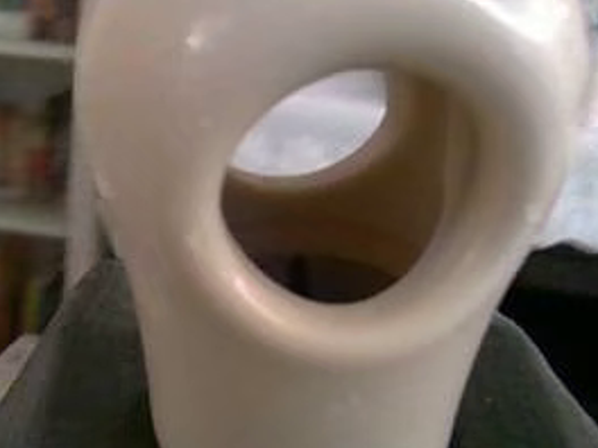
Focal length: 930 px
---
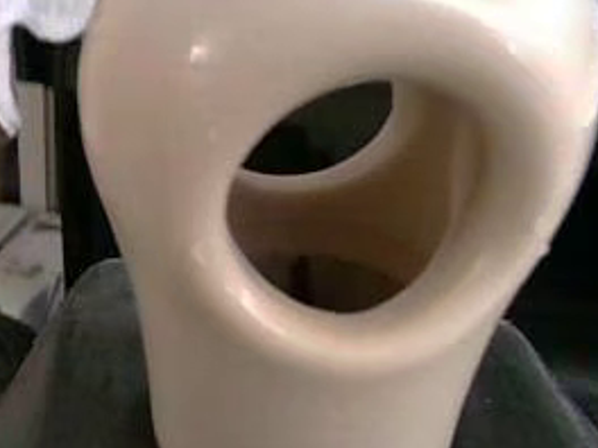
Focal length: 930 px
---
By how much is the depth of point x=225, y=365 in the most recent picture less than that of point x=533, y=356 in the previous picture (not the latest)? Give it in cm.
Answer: 2.0
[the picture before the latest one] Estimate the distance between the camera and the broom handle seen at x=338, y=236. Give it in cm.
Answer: 7.3
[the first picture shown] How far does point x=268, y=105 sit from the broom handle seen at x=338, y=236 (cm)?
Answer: 1.9
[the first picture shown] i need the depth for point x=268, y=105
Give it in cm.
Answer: 5.7
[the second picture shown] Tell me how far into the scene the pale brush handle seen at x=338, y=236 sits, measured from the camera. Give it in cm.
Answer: 7.3
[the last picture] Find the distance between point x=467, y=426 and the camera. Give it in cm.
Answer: 6.9
